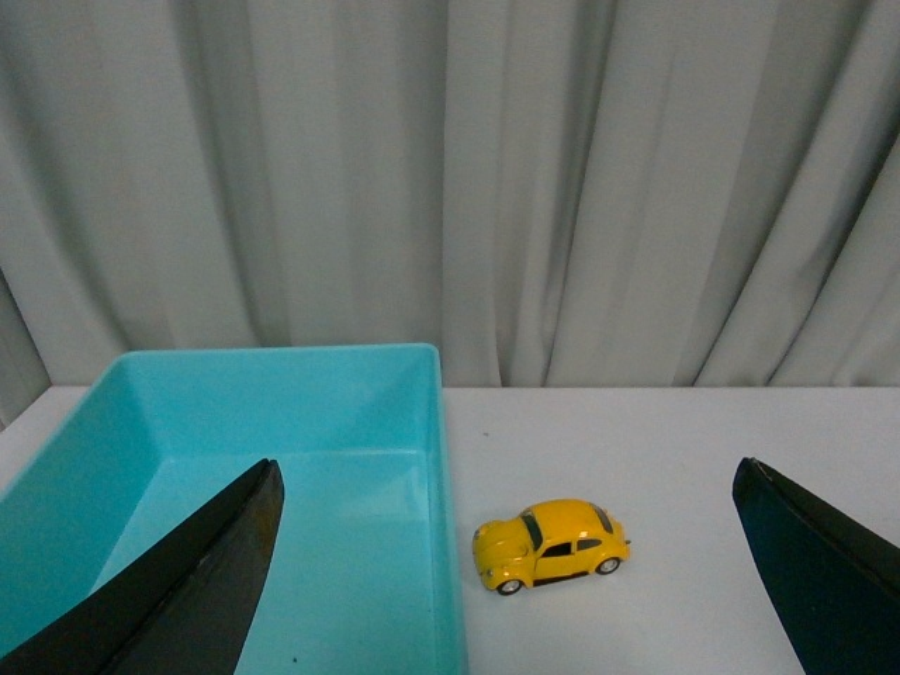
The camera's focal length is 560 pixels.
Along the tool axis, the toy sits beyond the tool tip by 17.0 centimeters.
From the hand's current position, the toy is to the right.
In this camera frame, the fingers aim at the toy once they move down.
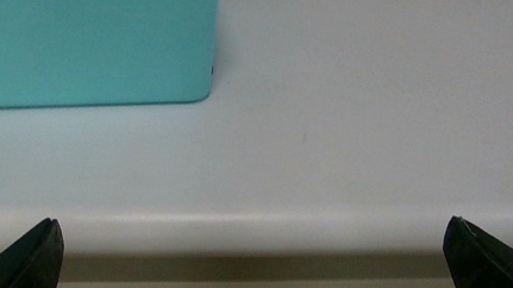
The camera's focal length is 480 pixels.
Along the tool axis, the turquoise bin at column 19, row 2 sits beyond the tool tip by 17.2 centimeters.
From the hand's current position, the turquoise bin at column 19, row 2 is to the left.
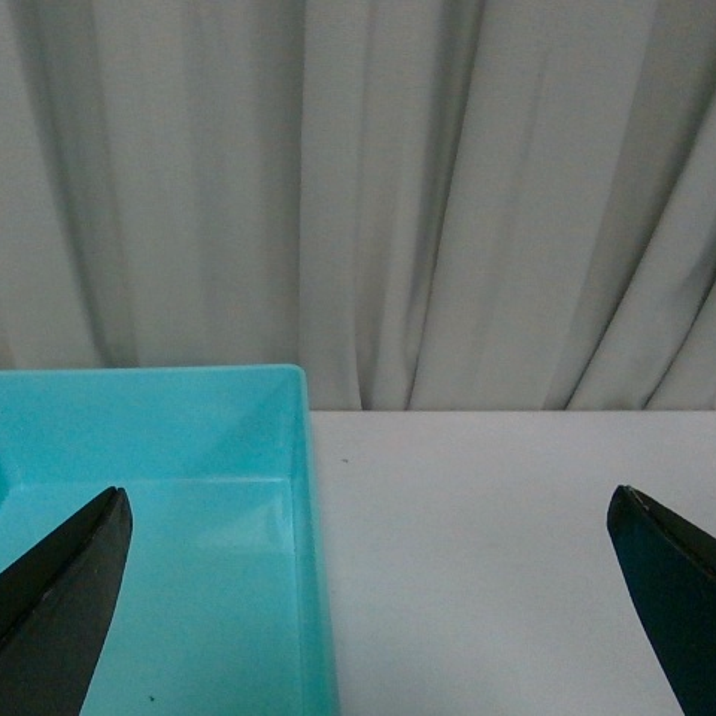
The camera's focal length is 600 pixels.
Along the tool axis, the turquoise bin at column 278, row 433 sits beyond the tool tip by 29.8 centimeters.
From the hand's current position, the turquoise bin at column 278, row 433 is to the left.
